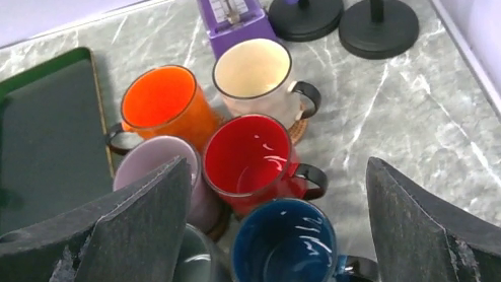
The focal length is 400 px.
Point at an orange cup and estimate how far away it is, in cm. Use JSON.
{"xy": [163, 103], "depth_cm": 49.5}
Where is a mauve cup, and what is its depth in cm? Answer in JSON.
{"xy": [208, 215], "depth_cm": 40.1}
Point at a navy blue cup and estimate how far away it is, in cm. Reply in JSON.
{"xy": [289, 269], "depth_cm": 38.3}
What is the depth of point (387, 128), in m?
0.468
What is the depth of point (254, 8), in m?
0.510
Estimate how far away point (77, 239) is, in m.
0.075
